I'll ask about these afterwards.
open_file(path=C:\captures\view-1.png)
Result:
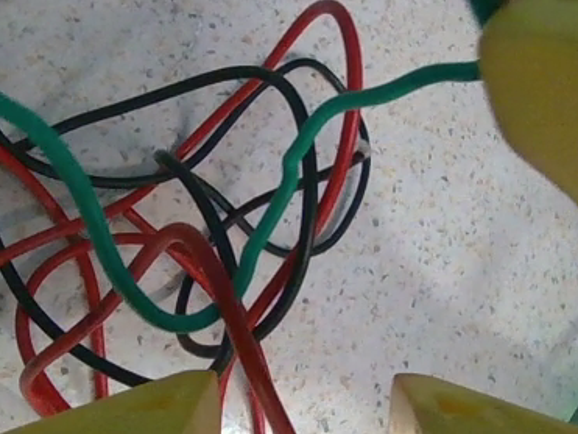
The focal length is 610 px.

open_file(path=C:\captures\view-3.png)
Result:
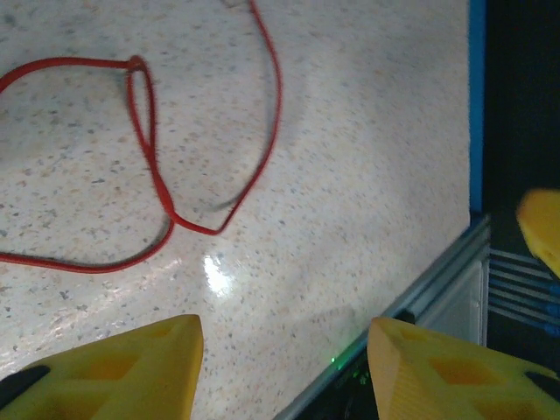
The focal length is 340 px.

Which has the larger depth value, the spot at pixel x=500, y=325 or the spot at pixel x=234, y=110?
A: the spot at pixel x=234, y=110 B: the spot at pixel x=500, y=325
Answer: B
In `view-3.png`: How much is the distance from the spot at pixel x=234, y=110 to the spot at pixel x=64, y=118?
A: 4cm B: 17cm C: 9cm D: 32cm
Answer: C
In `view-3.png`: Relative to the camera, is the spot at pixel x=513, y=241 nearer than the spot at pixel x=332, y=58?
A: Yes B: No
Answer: B
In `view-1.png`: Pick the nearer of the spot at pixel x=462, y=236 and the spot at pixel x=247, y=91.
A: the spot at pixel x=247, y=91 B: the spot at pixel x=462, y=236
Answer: A
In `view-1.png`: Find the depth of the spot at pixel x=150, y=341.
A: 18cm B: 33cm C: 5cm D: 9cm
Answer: A
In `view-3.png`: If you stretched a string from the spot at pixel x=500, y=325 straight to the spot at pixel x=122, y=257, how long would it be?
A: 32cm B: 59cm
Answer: B
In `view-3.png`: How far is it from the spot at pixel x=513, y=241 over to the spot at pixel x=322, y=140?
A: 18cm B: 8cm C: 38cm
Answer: C
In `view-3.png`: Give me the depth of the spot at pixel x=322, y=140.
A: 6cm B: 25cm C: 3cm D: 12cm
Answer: B
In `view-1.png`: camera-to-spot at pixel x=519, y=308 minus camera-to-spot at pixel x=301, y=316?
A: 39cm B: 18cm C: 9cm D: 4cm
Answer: C
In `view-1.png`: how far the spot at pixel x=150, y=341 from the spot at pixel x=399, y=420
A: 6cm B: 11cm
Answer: B
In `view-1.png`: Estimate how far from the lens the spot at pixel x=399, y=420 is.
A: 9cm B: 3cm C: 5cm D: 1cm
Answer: A
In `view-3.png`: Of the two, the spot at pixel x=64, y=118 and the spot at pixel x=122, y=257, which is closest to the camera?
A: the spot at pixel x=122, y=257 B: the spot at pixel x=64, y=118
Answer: B
